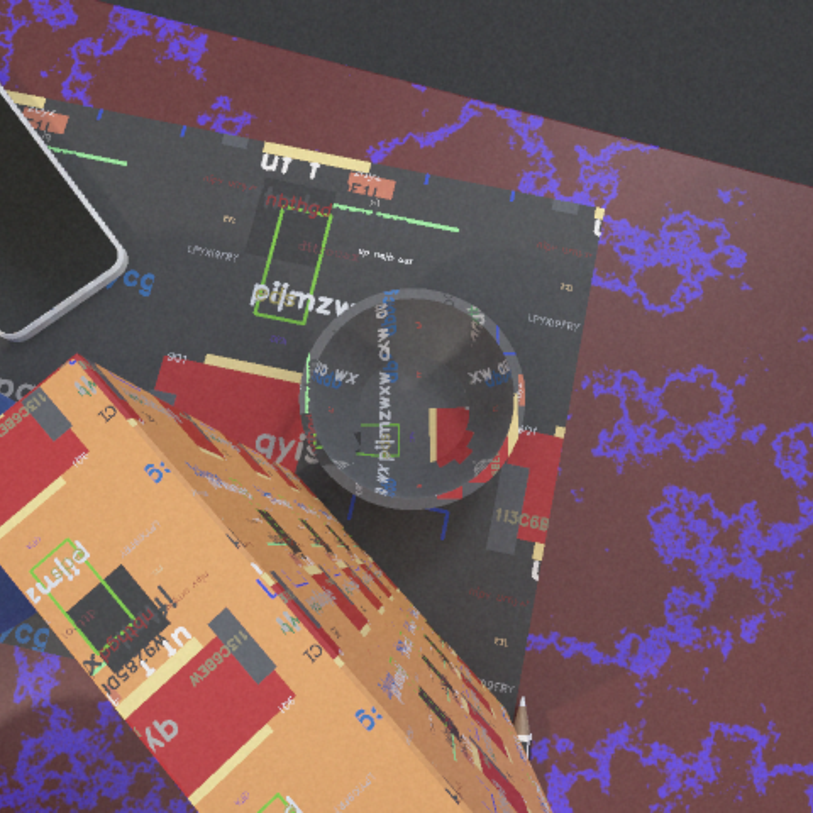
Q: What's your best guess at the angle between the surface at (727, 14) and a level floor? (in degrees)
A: 0 degrees.
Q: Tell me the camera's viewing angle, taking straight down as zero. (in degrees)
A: 11 degrees.
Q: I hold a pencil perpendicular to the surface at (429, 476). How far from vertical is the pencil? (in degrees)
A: 53 degrees.
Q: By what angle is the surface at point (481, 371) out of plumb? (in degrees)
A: 35 degrees.
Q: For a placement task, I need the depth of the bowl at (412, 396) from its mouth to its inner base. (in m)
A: 0.031m.
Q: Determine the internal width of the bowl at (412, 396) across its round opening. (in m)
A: 0.085m.
